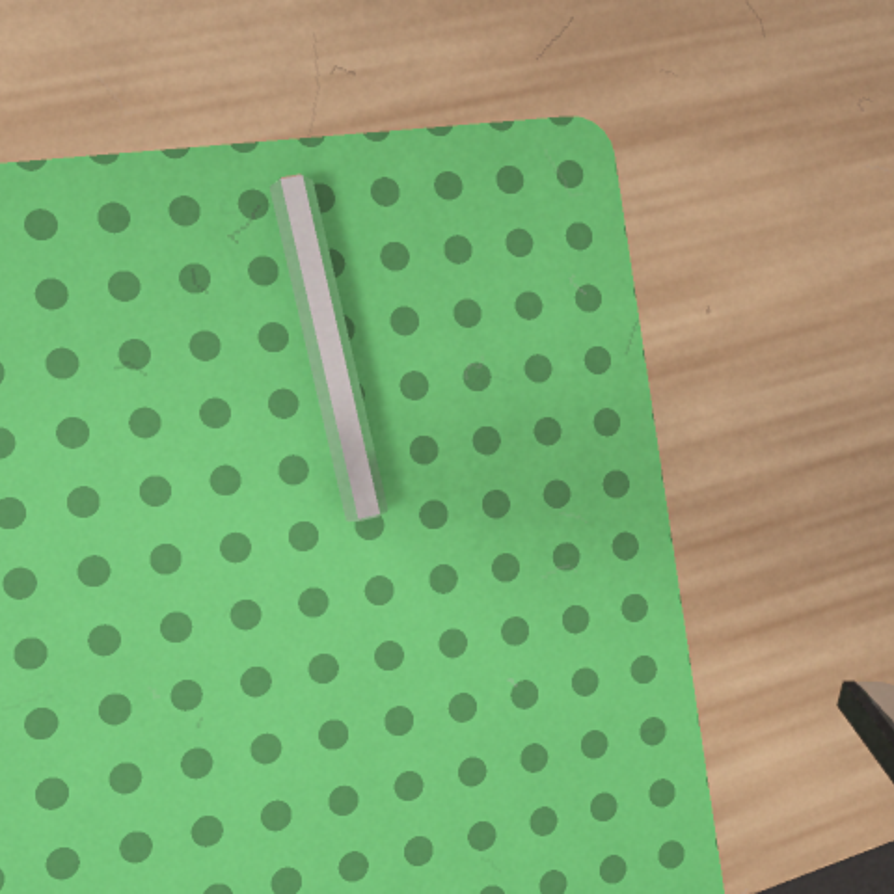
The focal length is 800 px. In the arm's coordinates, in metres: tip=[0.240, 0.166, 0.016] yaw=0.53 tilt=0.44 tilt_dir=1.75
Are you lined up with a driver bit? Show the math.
Driver bit: pixel (328, 347)
Going straight down, the gripper lands at: (352, 588)
Error right in the image ≈ -0.007 m
Error up in the image ≈ 0.054 m
Image right, in the arm's axes = (cos(yaw), sin(yaw)) = (cos(0.53), sin(0.53)) = (0.863, 0.506)
Image up, in the arm's axes = (-sin(yaw), cos(yaw)) = (-0.506, 0.863)
Move = error right × image right + error up × image up = -0.007 × (0.863, 0.506) + 0.054 × (-0.506, 0.863) = (-0.033, 0.043) m
Goal = tip + move = (0.240, 0.166) + (-0.033, 0.043) = (0.207, 0.209) m
Distance to move = √((-0.033)² + 0.043²) = 0.054 m
Lined up (within 0.02 m)? 0.054 ≥ 0.02, so no
